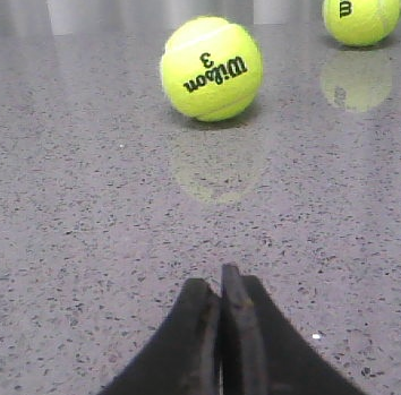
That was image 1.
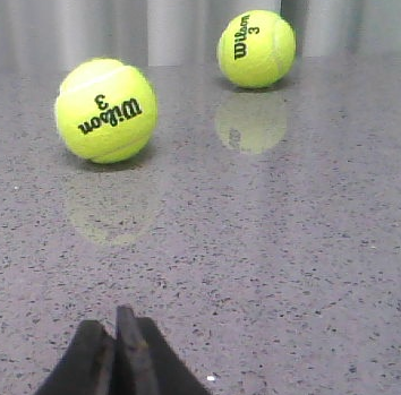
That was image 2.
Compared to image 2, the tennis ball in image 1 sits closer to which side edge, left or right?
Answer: right
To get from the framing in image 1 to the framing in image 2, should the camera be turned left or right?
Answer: right
